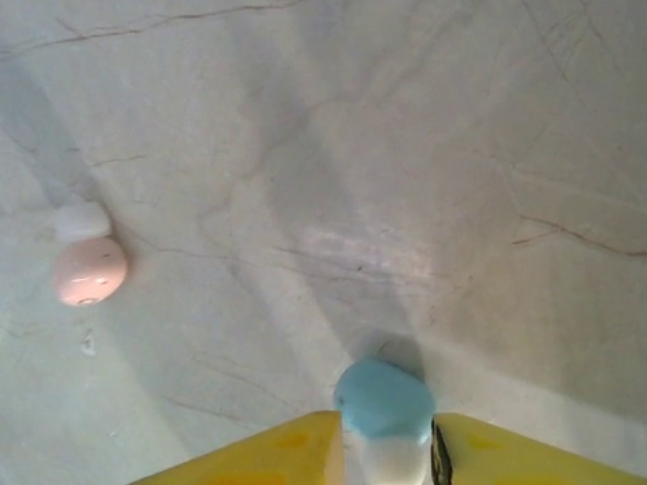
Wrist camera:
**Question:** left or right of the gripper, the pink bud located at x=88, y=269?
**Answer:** To line up with the pink bud located at x=88, y=269, the gripper must shift left.

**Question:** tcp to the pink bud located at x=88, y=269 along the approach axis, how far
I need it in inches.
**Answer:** In the pointing direction, the distance still to close between the jaws and the pink bud located at x=88, y=269 is 1.8 in.

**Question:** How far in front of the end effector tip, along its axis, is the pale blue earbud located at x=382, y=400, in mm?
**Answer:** Along the gripper's pointing direction, the pale blue earbud located at x=382, y=400 lies ahead of the fingertips by 18 mm.

